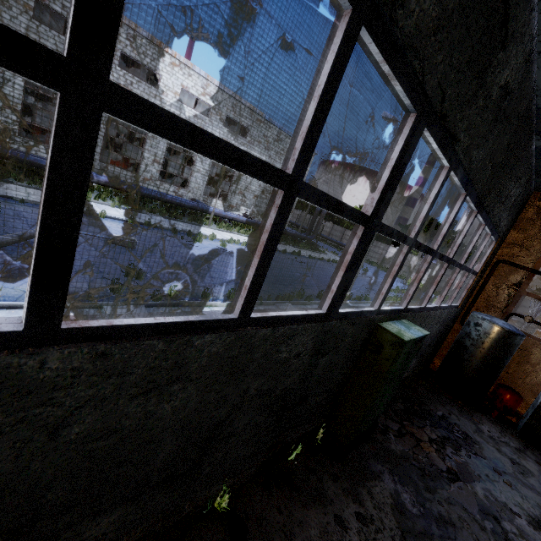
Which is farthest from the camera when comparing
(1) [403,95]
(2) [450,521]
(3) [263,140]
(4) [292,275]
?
(3) [263,140]

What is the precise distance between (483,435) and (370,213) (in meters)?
7.98

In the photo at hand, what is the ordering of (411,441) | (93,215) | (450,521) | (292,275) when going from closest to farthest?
(450,521)
(411,441)
(93,215)
(292,275)

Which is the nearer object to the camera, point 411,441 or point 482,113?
point 482,113

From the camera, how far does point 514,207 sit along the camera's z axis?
7.71 meters

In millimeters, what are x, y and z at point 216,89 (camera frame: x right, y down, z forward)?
(-4688, -15836, 23625)

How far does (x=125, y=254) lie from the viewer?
10195mm

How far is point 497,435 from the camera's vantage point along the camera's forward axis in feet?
24.3

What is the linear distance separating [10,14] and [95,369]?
955 inches

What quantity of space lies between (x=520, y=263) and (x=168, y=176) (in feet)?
135

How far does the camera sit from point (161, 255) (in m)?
11.4

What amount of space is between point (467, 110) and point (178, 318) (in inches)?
156

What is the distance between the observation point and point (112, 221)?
44.6 feet

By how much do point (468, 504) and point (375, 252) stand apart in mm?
43712

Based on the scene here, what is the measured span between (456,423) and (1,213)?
52.0ft

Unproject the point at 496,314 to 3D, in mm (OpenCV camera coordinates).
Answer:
(7608, 1493, 9102)

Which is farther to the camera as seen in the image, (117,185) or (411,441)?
(117,185)

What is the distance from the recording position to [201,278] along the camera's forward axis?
420 inches

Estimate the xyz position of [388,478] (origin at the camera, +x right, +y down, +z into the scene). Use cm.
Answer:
(206, 363, 471)

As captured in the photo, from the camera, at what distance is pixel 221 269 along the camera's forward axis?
12688 mm

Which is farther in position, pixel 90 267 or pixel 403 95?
pixel 90 267

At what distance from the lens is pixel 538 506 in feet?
17.8

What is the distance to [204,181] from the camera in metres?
26.4
